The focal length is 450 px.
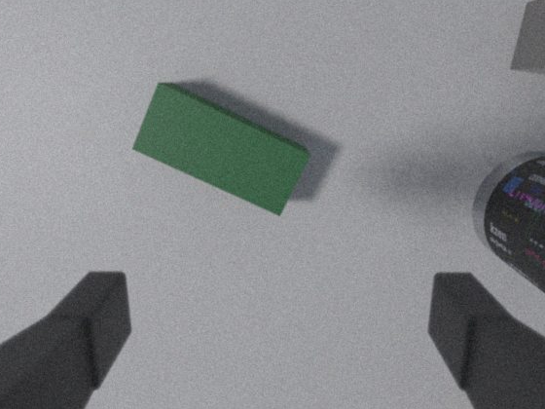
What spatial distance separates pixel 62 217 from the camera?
0.851 ft

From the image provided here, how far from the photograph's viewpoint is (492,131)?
0.812ft

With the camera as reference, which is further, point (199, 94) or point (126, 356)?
point (126, 356)

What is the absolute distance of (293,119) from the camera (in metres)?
0.24

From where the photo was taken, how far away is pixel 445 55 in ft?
0.78

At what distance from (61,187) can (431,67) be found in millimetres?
214

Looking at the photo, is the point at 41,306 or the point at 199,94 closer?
the point at 199,94

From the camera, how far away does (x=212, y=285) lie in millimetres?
271

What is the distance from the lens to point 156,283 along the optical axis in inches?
10.66

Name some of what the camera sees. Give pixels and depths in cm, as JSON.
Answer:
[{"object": "block", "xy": [220, 147], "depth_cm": 21.9}]

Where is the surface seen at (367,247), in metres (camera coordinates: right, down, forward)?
(0.057, 0.026, 0.265)

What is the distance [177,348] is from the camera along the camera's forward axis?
0.927ft

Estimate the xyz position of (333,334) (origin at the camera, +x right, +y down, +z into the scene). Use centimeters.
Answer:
(3.8, 8.2, 28.1)

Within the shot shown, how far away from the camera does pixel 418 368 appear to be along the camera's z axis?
11.34 inches

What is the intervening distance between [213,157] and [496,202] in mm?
149

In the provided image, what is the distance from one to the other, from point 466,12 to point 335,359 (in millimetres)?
215

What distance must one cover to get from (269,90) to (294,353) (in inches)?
6.40
